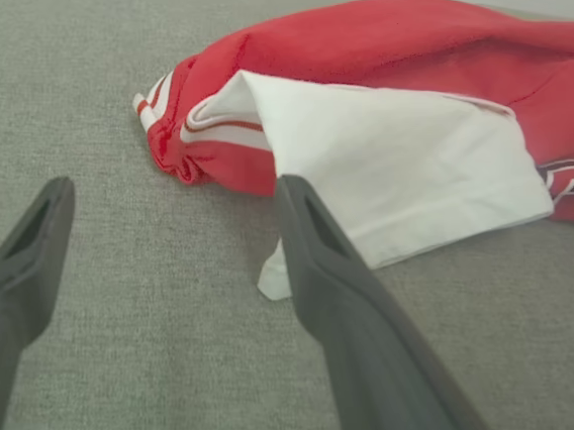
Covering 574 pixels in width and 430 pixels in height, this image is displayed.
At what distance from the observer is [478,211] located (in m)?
0.238

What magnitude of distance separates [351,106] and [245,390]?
0.112 meters

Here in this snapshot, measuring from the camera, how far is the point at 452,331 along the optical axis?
218 millimetres

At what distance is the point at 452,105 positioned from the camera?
24.2 centimetres

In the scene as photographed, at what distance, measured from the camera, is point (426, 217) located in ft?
0.760

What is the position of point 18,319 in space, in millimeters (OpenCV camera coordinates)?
(-44, 18, 75)

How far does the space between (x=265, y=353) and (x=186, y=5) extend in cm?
27.1

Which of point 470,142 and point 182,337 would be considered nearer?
point 182,337

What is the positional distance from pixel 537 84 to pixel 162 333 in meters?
0.246

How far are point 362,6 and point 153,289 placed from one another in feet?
0.696

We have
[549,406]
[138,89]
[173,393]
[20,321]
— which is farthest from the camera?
[138,89]

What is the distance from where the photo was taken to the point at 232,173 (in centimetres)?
20.7

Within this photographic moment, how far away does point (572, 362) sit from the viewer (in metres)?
0.229

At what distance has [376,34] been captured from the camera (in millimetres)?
273

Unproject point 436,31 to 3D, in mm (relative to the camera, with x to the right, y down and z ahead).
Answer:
(79, -99, 280)

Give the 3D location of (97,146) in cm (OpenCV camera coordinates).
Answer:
(-8.8, -3.2, 21.9)

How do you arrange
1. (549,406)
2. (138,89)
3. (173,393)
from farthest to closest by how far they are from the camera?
(138,89)
(549,406)
(173,393)

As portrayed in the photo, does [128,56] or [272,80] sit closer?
[272,80]

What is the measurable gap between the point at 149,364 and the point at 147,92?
148 mm

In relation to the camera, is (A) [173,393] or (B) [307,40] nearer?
(A) [173,393]

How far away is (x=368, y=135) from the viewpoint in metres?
0.201

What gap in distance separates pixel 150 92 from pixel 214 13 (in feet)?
0.443

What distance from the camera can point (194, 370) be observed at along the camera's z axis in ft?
0.574
